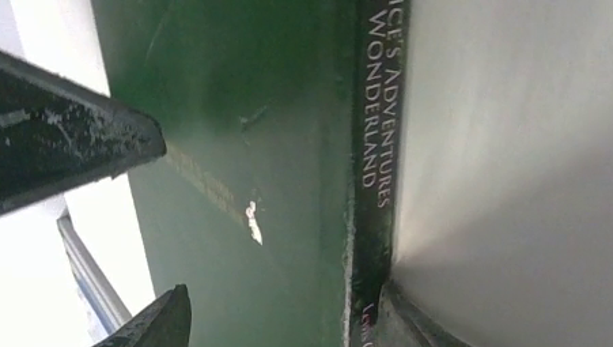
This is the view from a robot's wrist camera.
[INFO] pixel 267,245 depth from viewpoint: 169 mm.
[INFO] Euclidean pixel 432,127–pixel 576,238: 34 mm.
[INFO] pixel 576,238 distance from lens: 97 mm.
